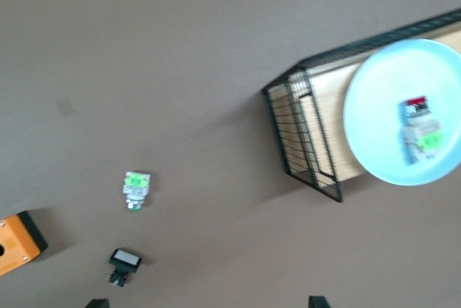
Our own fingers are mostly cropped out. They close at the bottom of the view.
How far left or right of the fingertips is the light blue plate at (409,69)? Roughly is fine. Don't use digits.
Twenty-four centimetres to the right
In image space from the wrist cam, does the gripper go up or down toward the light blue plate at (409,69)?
Up
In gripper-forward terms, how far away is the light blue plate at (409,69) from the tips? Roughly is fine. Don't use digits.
Twenty-nine centimetres
